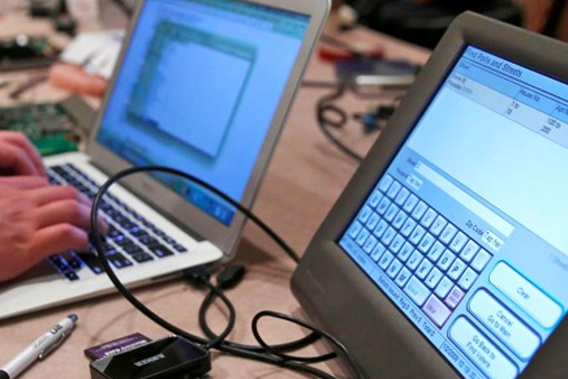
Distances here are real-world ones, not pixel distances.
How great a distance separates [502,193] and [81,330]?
1.28 feet

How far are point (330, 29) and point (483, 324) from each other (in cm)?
159

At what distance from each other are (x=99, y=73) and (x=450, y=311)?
107cm

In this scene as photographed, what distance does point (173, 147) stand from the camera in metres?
0.91

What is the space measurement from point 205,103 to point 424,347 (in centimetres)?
43

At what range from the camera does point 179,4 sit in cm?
98

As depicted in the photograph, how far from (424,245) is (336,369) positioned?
0.14 m

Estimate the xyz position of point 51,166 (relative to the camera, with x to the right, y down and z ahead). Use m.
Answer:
(-0.34, -0.04, 1.05)

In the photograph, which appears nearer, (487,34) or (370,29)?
(487,34)

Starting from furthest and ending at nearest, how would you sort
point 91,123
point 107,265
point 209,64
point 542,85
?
point 91,123 > point 209,64 > point 107,265 > point 542,85

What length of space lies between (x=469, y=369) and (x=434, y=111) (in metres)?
0.24

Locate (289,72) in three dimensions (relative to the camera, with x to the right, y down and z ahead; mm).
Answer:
(4, -119, 779)

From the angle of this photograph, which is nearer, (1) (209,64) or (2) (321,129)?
(1) (209,64)

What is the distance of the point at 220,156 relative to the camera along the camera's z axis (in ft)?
2.76

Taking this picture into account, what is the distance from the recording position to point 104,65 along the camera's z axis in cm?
149

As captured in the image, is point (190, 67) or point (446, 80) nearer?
point (446, 80)

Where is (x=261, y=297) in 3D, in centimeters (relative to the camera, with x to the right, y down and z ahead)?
(-2, 11, 77)

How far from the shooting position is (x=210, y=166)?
85 cm

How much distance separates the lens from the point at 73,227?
77cm

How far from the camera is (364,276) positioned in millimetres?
659

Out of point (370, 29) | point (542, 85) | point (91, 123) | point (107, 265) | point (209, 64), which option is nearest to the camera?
point (542, 85)

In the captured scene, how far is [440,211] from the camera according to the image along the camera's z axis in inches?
24.4

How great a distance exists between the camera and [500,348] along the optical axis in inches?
20.2
